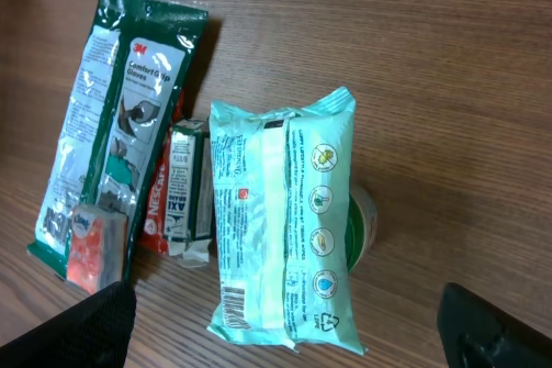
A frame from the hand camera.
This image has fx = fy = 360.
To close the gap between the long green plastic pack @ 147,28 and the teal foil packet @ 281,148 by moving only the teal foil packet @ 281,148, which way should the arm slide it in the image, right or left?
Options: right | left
left

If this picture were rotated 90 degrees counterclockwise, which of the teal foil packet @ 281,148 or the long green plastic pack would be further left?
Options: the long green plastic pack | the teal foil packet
the long green plastic pack

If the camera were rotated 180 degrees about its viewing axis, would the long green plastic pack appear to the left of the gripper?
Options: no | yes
no

